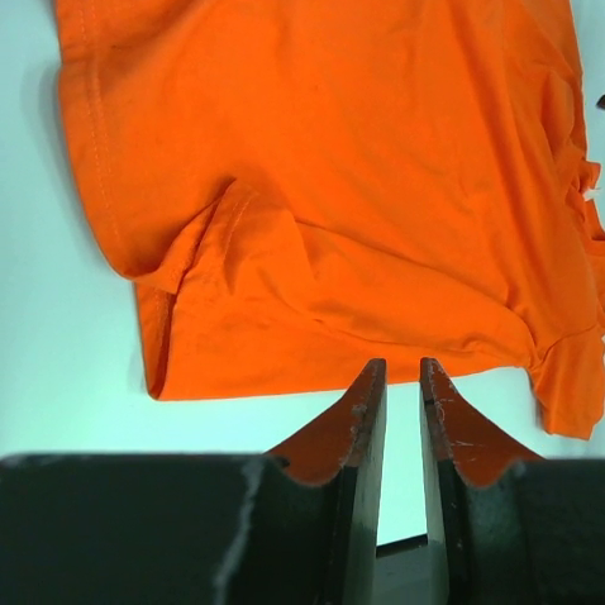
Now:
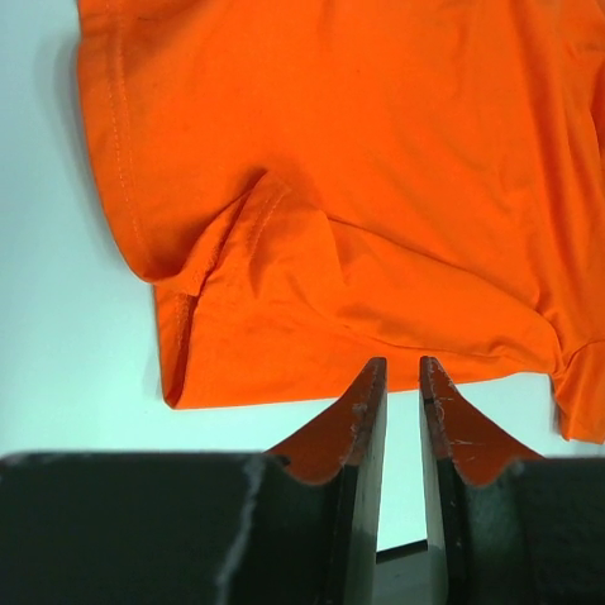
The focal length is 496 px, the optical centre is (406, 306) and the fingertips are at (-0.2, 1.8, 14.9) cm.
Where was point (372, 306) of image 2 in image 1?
[344, 302]
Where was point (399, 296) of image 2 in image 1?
[369, 293]
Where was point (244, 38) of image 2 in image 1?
[209, 61]
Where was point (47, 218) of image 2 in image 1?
[34, 222]
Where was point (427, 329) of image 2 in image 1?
[400, 325]
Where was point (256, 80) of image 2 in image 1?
[221, 97]
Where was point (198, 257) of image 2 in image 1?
[174, 257]
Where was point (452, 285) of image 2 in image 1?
[421, 282]
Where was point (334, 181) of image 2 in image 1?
[299, 187]
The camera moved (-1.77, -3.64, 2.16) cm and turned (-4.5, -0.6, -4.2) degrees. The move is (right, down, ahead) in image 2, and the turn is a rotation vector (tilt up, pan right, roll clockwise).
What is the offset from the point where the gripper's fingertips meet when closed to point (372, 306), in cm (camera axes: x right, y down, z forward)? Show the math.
Match in image 1: (344, 302)
Lens distortion: small
With the camera's turn undone = (344, 302) rotated by (4.5, 0.6, 4.2) degrees = (351, 259)
Parallax in y = 259 - 306 = -47 px
Pixels from centre = 259 - 306 = -47 px
Depth = (focal length * move down - pixels from centre * move ahead) / parallax = (496 * (-3.64) - (-47) * 2.16) / (-47) = (-1805.44 - (-101.52)) / (-47) = -1703.92 / (-47) = 36.3 cm
Right of the camera = (x - centre x) * depth / focal length = (372 - 406) * 36.3 / 496 = -2.5 cm
Down from the camera = (y - centre y) * depth / focal length = (306 - 306) * 36.3 / 496 = 0.0 cm
From the fingertips = (right, down, depth) - fingertips = (-2.5, 0.0, 36.3) - (-0.2, 1.8, 14.9) = (-2.3, -1.8, 21.4) cm
Would closing now pinch that exact spot? no
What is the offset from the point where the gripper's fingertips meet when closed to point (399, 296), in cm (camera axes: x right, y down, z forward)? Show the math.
Match in image 1: (369, 293)
Lens distortion: small
With the camera's turn undone = (369, 293) rotated by (4.5, 0.6, 4.2) degrees = (377, 251)
Parallax in y = 251 - 296 = -45 px
Pixels from centre = 251 - 306 = -55 px
Depth = (focal length * move down - pixels from centre * move ahead) / parallax = (496 * (-3.64) - (-55) * 2.16) / (-45) = (-1805.44 - (-118.8)) / (-45) = -1686.64 / (-45) = 37.5 cm
Right of the camera = (x - centre x) * depth / focal length = (399 - 406) * 37.5 / 496 = -0.5 cm
Down from the camera = (y - centre y) * depth / focal length = (296 - 306) * 37.5 / 496 = -0.8 cm
From the fingertips = (right, down, depth) - fingertips = (-0.5, -0.8, 37.5) - (-0.2, 1.8, 14.9) = (-0.3, -2.6, 22.6) cm
Would closing now pinch that exact spot? no
